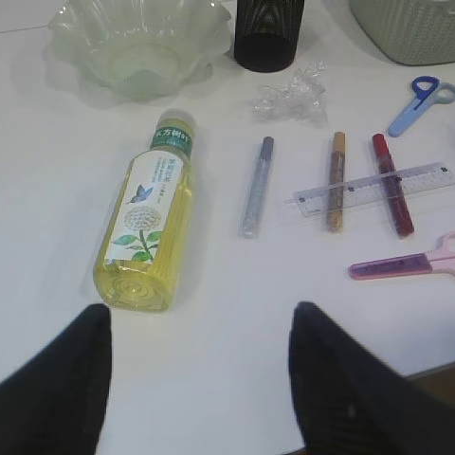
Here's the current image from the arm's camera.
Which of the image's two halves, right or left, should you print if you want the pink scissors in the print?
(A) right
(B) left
A
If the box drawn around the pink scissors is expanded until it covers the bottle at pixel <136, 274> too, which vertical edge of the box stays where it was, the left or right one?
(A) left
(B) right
B
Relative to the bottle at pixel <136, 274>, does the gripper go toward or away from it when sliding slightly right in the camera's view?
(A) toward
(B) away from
B
